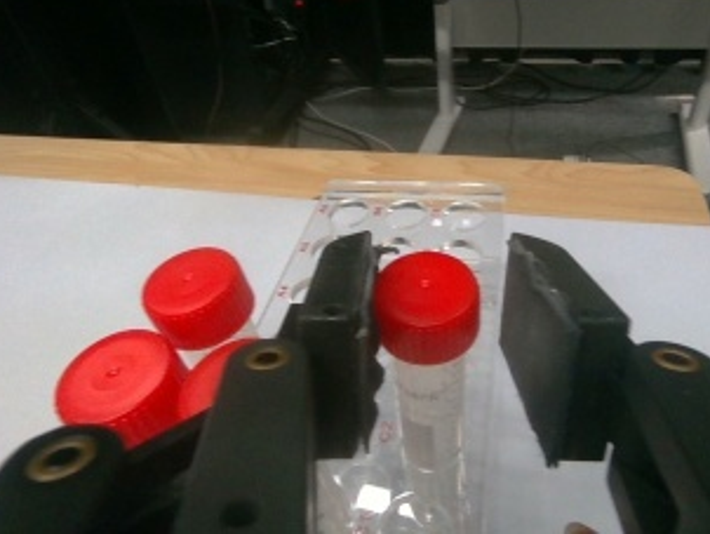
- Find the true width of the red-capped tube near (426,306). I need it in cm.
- Close to 1.7 centimetres.
